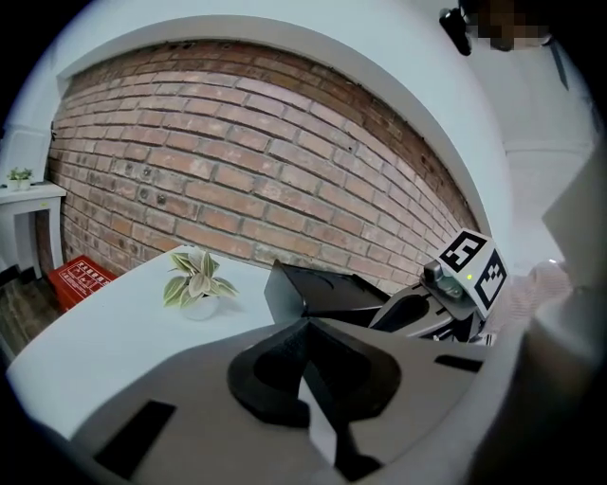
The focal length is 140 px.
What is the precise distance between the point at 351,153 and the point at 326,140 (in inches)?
3.48

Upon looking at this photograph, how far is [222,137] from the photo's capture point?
30.4 centimetres

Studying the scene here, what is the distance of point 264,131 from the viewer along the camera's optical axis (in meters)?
0.33

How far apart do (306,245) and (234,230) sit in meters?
0.21

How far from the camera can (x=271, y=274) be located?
26.9 centimetres

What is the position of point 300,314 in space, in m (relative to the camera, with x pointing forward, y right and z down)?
(0.161, -0.005, 0.086)

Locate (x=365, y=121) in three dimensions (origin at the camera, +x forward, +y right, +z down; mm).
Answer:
(377, 208, -415)

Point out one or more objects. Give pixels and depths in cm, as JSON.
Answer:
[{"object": "box", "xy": [314, 294], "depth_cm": 21.6}]

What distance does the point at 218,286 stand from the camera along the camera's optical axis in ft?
0.51

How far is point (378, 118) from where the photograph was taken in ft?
1.26

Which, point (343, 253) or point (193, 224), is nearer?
point (193, 224)

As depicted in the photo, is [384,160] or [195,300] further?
[384,160]

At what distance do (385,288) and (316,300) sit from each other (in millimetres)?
495

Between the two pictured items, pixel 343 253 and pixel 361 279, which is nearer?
pixel 361 279

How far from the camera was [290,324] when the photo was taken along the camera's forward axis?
9.7 cm

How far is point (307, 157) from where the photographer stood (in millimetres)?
370

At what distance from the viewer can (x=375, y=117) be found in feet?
1.25

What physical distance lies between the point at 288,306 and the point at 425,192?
709mm
